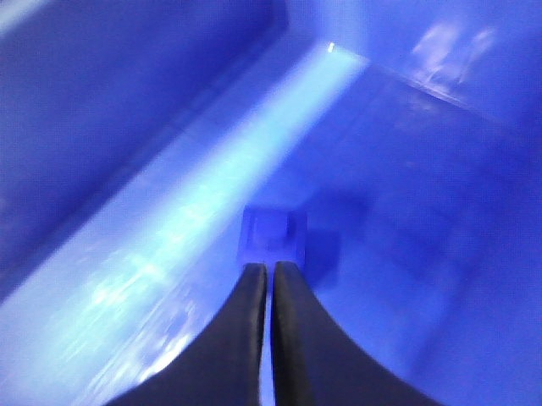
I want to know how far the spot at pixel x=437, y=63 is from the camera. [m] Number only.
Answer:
0.401
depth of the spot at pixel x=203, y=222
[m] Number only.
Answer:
0.380
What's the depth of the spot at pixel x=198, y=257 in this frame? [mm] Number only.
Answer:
363
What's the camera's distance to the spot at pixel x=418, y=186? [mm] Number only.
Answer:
396
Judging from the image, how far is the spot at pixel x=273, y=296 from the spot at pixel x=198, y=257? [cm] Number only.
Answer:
26.7
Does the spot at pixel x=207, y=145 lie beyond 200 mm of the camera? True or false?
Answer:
true
